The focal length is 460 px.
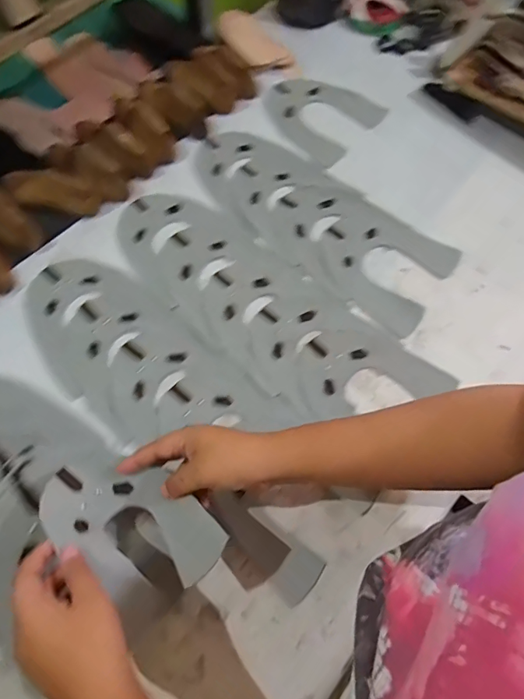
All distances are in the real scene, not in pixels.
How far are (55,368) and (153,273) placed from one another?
16.3 cm

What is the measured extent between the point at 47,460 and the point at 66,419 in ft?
0.184

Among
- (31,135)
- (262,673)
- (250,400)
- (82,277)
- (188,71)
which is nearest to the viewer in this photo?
(262,673)

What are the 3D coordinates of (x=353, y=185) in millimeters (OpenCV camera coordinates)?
(129, -230, 639)

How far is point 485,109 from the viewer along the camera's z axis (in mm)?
669

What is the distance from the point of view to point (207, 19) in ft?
3.099

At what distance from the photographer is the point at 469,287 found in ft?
1.907

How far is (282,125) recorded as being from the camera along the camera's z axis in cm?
68.4

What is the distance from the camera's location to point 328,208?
2.042 feet

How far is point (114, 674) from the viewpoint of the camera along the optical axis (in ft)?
0.954

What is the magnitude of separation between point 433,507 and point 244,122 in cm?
58.3

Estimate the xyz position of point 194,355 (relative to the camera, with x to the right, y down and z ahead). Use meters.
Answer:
(-0.079, 0.007, 0.533)

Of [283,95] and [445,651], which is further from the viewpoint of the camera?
[283,95]

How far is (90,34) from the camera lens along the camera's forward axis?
941 millimetres

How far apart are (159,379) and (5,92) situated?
760 millimetres

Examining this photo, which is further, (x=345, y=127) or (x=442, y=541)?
(x=345, y=127)

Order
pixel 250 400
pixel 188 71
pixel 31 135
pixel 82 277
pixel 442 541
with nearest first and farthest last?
1. pixel 442 541
2. pixel 250 400
3. pixel 82 277
4. pixel 188 71
5. pixel 31 135

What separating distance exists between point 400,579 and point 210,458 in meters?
0.166

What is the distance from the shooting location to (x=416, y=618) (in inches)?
10.61

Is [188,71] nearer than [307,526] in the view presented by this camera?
No

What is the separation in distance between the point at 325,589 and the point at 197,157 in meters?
0.573

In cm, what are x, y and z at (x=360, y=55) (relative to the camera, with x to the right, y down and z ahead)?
(16.5, -49.0, 76.1)

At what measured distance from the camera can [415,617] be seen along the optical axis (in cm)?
27.1
